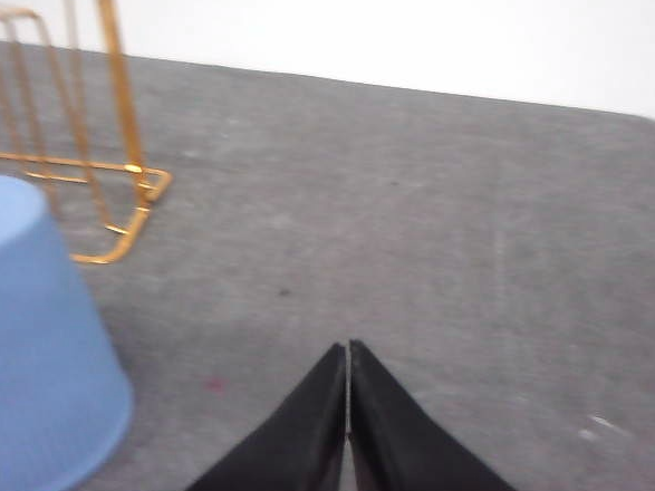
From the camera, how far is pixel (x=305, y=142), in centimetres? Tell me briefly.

The distance between the lens and pixel (x=305, y=142) is 51.0 centimetres.

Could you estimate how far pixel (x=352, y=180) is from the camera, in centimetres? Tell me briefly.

Along the camera's viewing axis, pixel (x=352, y=180) is 44.9 centimetres out.

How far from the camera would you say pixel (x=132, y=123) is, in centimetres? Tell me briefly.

Pixel (x=132, y=123) is at a depth of 34.3 centimetres.

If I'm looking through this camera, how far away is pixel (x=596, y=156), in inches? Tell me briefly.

The distance from the camera to pixel (x=596, y=156) is 21.2 inches.

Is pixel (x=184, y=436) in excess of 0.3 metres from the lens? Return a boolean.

False

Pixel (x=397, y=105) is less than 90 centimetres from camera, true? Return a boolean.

True

